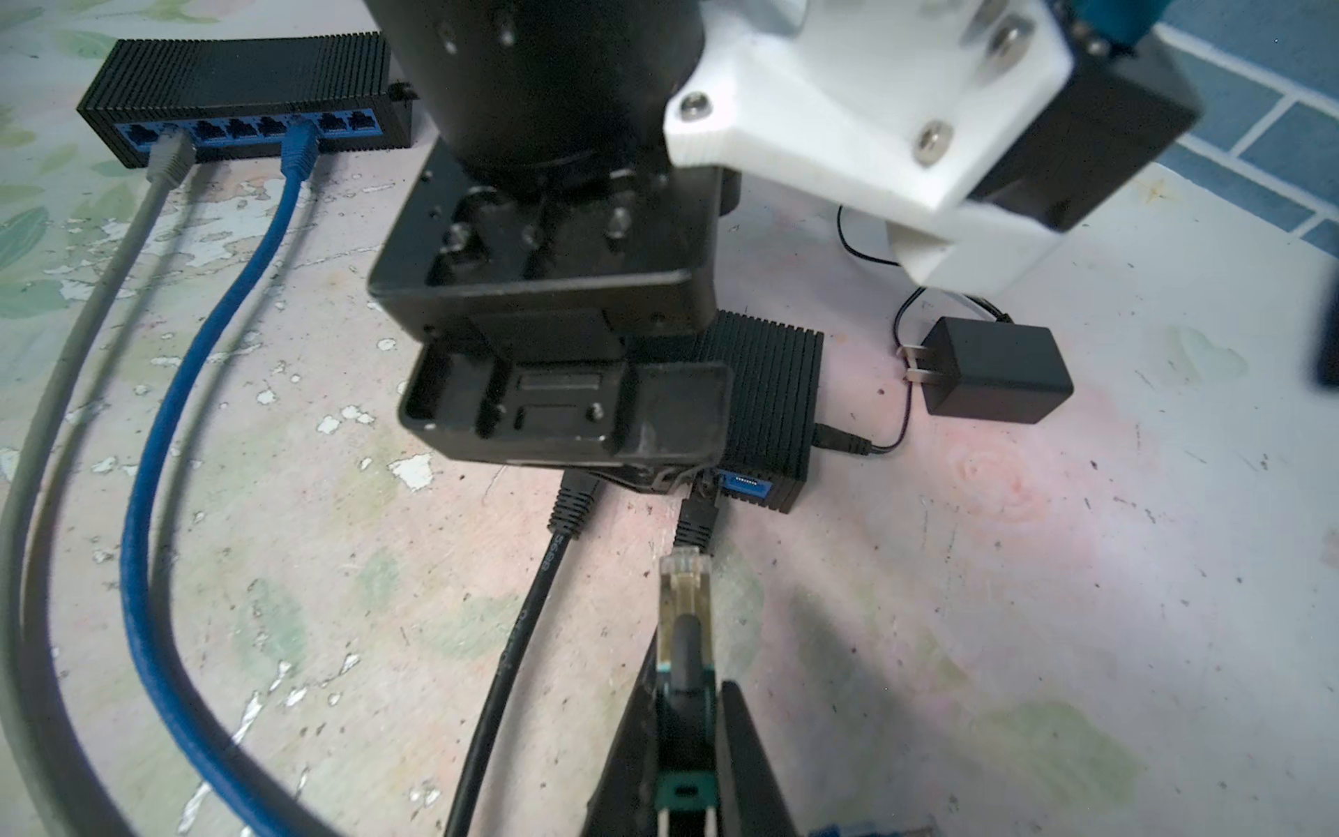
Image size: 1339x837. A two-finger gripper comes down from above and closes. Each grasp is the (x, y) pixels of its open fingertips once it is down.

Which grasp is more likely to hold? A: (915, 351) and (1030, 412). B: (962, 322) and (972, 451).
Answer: B

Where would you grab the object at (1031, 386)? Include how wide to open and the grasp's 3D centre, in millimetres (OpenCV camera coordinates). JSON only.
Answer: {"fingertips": [[919, 315], [934, 446]], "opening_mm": 71, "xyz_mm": [112, -27, 216]}

